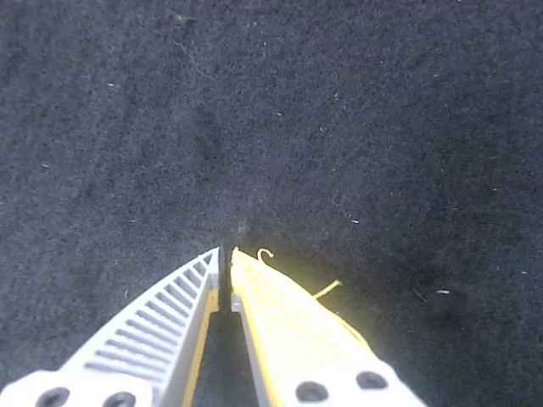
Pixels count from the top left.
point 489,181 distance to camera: 14.0 centimeters
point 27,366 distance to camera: 12.7 centimeters
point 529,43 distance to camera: 14.3 centimeters
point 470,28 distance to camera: 14.2 centimeters
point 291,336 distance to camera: 8.4 centimeters
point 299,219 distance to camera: 13.4 centimeters
